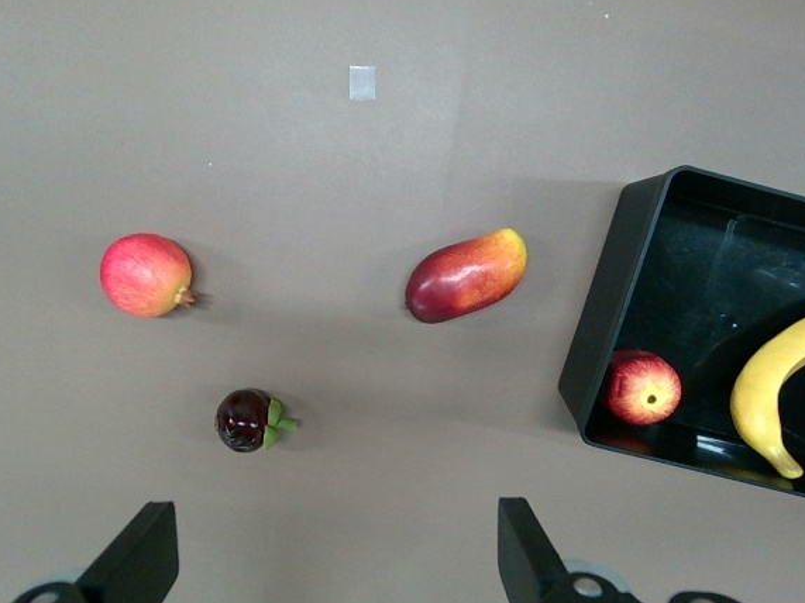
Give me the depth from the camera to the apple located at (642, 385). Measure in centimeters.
49.3 centimeters

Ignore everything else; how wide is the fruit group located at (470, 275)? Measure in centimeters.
6.3 centimeters

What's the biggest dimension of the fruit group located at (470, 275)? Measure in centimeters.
11.5 centimeters

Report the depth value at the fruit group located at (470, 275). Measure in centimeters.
48.1 centimeters

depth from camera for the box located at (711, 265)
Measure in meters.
0.532 meters

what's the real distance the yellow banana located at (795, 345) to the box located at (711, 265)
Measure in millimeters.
106 millimeters

